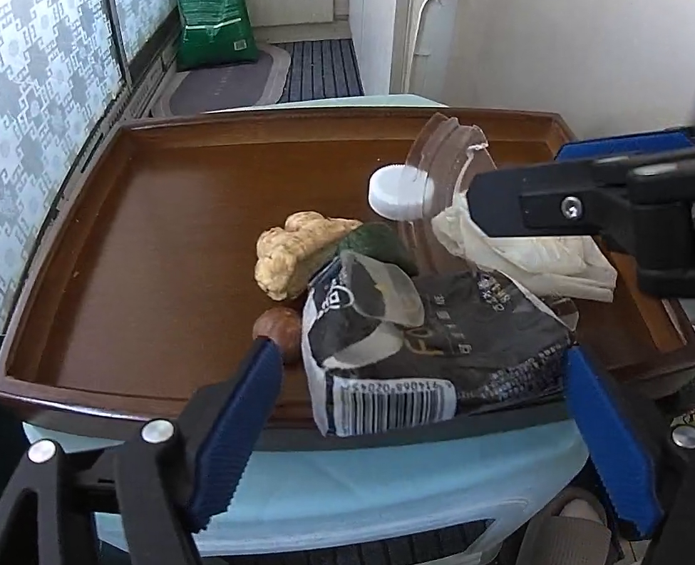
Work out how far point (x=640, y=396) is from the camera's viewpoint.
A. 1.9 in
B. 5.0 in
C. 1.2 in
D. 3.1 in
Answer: D
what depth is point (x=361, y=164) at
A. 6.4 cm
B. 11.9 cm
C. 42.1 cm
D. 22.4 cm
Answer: D
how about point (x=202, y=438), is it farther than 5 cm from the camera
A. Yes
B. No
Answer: A
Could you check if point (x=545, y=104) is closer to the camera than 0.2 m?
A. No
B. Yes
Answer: A
